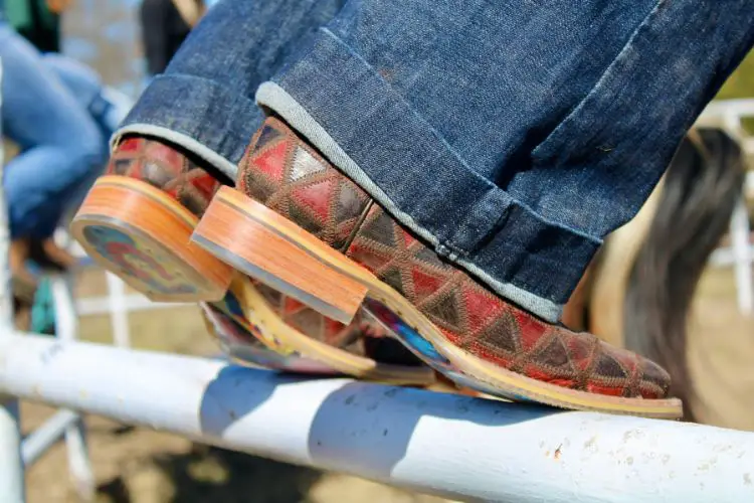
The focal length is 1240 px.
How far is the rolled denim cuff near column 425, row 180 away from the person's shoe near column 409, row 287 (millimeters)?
62 mm
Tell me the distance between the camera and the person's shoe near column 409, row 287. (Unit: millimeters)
689 mm
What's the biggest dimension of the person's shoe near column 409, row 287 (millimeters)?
282 mm
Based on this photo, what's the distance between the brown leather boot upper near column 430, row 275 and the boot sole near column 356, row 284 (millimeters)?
42 mm
